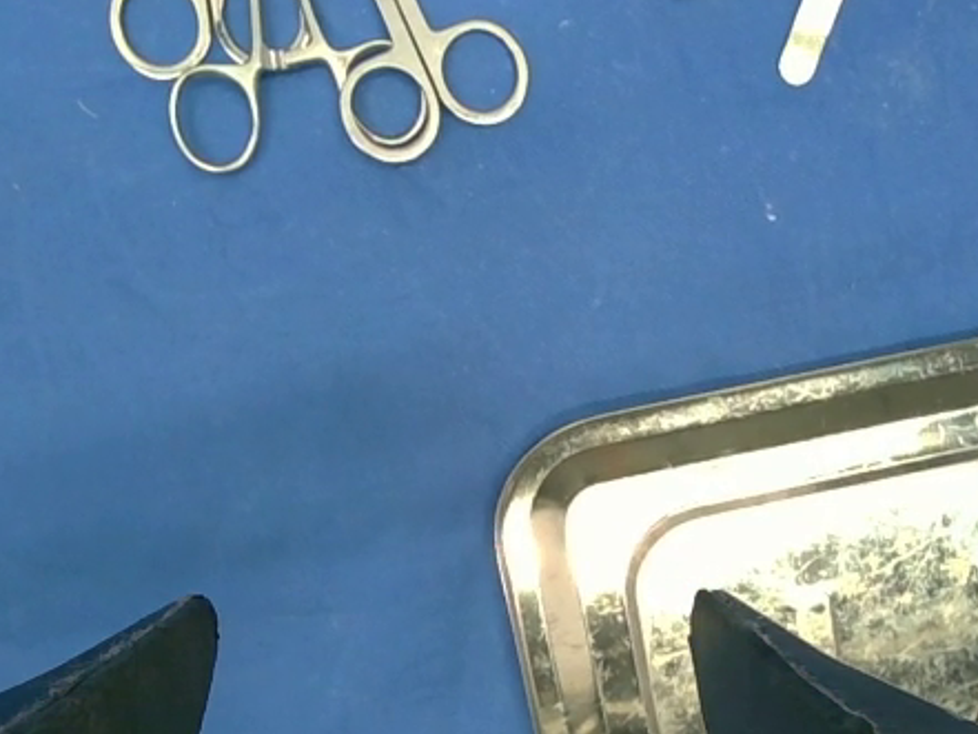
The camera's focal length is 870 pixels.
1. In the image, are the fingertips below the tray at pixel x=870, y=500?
Yes.
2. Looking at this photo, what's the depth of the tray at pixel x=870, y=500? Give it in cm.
About 26.4 centimetres.
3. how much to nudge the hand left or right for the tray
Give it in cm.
12.1 centimetres right.
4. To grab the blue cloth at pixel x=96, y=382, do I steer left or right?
Left.
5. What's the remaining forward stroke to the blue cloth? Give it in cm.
About 10.3 centimetres.
